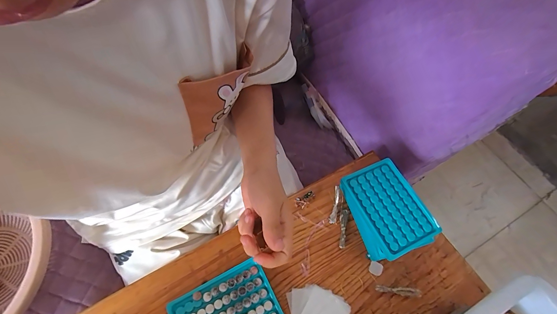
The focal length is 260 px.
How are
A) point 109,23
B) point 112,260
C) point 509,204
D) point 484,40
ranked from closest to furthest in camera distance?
point 109,23, point 484,40, point 112,260, point 509,204

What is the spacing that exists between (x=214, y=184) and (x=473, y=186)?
114.1cm

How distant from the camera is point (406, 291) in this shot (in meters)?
0.384

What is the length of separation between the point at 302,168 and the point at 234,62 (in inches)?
12.39

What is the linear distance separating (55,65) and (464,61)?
45.4cm

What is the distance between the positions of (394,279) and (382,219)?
0.102 meters

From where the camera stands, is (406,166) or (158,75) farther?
(406,166)

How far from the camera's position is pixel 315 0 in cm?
55.9

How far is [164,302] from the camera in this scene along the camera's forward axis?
364 millimetres

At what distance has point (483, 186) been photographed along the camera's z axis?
108.0cm

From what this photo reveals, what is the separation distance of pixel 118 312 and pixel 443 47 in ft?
1.905

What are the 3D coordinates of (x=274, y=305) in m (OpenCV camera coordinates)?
(-0.006, 0.201, 0.357)

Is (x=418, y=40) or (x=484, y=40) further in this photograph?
(x=418, y=40)

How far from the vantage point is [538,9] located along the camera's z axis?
12.96 inches

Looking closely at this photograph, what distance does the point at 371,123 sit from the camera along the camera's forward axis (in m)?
0.538

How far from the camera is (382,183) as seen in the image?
41.4 centimetres

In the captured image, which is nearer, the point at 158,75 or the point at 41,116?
the point at 41,116

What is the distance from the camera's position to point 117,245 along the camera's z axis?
1.333 feet

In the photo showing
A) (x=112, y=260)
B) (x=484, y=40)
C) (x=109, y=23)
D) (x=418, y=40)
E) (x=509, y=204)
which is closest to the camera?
(x=109, y=23)

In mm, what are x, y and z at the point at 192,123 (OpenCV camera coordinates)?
(-102, -40, 312)

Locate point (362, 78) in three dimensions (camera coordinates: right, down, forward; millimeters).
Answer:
(167, -155, 522)

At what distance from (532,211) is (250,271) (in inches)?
54.29

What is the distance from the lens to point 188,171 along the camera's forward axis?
0.380 metres
